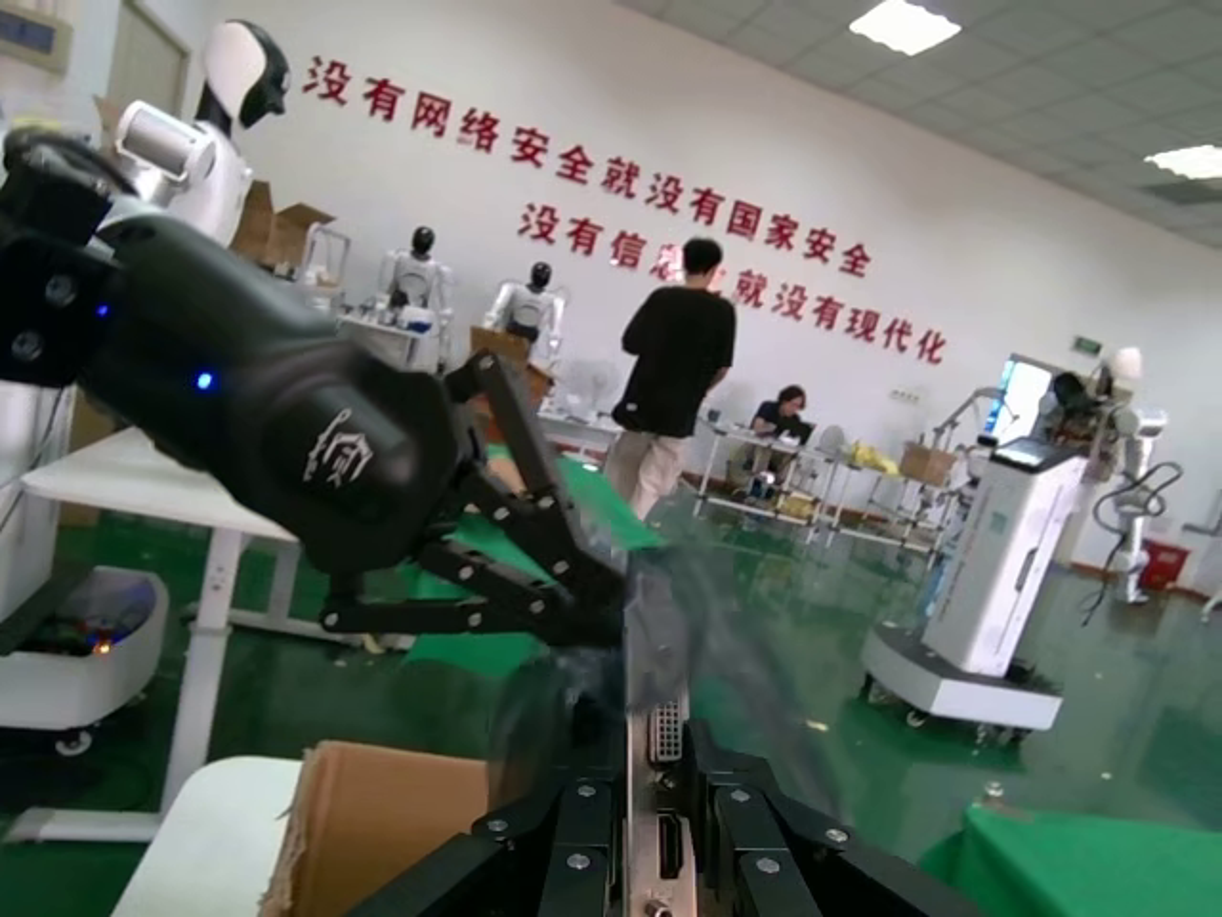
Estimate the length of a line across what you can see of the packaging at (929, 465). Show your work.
True size ≈ 36.0 cm
Edge pixels: (903, 458), (949, 471)
Size in the image = √((949 - 903)² + (471 - 458)²) = 48 px
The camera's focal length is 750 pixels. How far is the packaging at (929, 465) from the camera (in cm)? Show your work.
Depth = focal length · true size / size in the image = 750 · 36.0 / 48 = 562.5 cm
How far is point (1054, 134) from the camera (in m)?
5.790
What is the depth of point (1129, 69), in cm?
463.7
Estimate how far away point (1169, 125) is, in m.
5.113
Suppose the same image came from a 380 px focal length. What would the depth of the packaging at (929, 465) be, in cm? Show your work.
Depth = focal length · true size / size in the image = 380 · 36.0 / 48 = 285.0 cm
